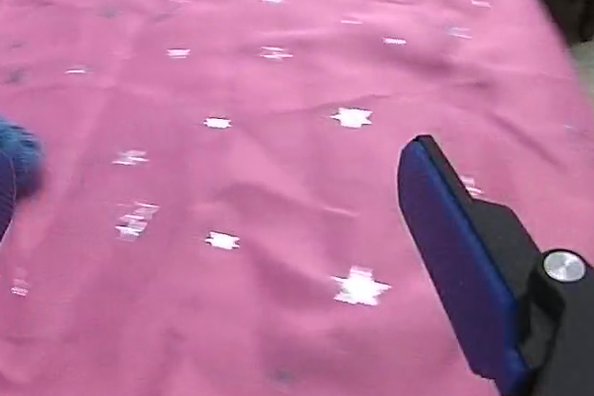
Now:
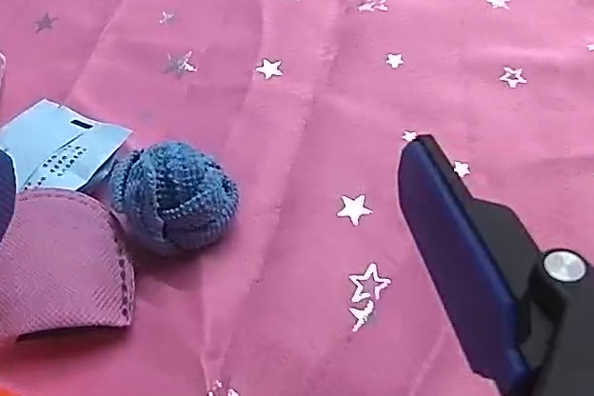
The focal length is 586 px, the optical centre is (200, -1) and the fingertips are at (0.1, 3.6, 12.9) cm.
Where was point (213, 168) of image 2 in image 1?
[14, 129]
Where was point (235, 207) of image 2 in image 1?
[37, 161]
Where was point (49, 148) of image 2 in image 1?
out of view
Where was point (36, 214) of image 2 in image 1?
out of view
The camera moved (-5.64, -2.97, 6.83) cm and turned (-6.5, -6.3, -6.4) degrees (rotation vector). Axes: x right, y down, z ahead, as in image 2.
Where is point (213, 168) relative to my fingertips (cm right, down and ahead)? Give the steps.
Match in image 1: (14, 129)
Lens distortion: too large to triangulate
Depth by eye ≈ 16.5 cm
Right of the camera = (x - centre x) · depth / focal length = (213 - 200) · 16.5 / 586 = 0.4 cm
Down from the camera = (y - centre y) · depth / focal length = (168 - (-1)) · 16.5 / 586 = 4.8 cm
From the fingertips = (right, down, depth) - fingertips = (0.4, 4.8, 16.5) - (0.1, 3.6, 12.9) = (0.3, 1.2, 3.6) cm
Between the fingers? no
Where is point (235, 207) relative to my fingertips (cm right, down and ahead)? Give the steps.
Match in image 1: (37, 161)
Lens distortion: too large to triangulate
Depth by eye ≈ 17.0 cm
Right of the camera ≈ 1.1 cm
Down from the camera ≈ 6.3 cm
From the fingertips = (right, down, depth) - fingertips = (1.1, 6.3, 17.0) - (0.1, 3.6, 12.9) = (1.0, 2.7, 4.1) cm
Between the fingers? no
